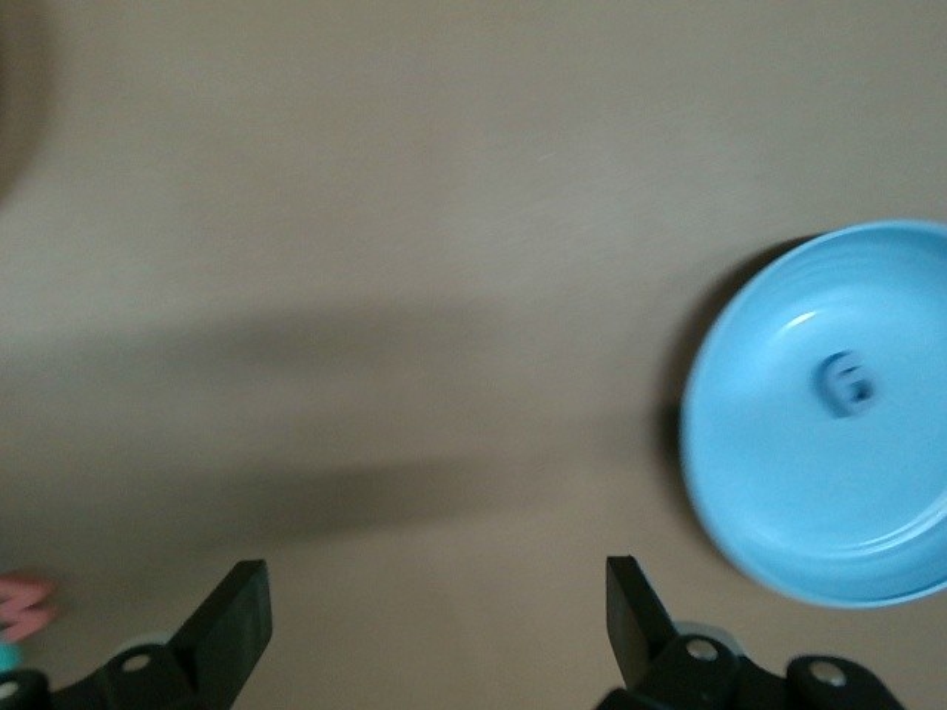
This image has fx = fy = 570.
Looking through the camera, the blue plate at (814,428) is about 0.307 metres away.
Taken left-right from the claw, the blue plate at (814,428) is located 0.194 metres to the right.
